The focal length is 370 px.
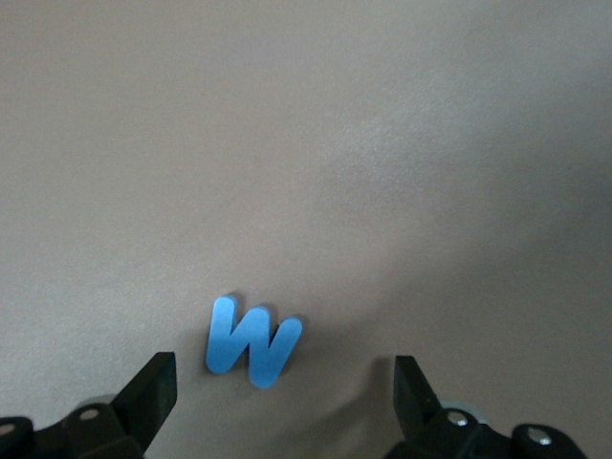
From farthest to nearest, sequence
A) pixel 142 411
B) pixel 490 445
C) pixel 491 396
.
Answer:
pixel 491 396 > pixel 142 411 > pixel 490 445

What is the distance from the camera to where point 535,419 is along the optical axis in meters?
0.16

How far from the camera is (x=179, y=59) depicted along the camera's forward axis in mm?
167

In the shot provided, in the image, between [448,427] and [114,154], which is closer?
[448,427]

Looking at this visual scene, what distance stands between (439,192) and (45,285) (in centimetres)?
17.9

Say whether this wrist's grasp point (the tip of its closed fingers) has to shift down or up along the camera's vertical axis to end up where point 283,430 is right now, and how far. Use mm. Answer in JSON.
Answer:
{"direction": "down", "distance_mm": 23}

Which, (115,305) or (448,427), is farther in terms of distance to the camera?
(115,305)

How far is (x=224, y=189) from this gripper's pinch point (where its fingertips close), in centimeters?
8.6

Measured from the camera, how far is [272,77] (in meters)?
0.17

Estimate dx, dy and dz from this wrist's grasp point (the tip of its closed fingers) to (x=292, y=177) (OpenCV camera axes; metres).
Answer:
(0.003, -0.087, 0.000)

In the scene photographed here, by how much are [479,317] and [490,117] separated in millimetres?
89

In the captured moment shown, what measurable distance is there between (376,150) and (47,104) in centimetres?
15.0

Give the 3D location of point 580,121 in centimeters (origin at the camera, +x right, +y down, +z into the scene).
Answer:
(12.2, -5.0, 16.4)

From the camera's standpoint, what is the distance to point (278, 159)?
0.17 meters

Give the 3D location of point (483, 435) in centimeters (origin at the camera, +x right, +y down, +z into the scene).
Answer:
(4.8, 5.5, 10.0)

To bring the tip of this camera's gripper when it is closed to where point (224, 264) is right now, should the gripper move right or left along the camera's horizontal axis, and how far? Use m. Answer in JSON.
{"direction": "left", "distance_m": 0.027}

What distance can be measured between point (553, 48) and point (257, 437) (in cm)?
21.7

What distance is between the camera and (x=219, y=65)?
16.7 centimetres

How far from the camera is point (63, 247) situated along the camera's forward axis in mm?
164

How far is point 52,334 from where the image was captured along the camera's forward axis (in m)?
0.16

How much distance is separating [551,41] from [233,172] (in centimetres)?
15.5

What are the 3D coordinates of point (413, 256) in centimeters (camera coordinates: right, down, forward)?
(4.6, 1.0, 16.3)

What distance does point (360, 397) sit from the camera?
160 millimetres

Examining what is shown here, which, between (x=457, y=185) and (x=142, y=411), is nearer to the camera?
(x=142, y=411)

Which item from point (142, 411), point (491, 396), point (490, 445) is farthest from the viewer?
point (491, 396)

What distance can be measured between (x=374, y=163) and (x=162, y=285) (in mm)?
108

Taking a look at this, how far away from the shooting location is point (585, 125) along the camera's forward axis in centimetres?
16.4
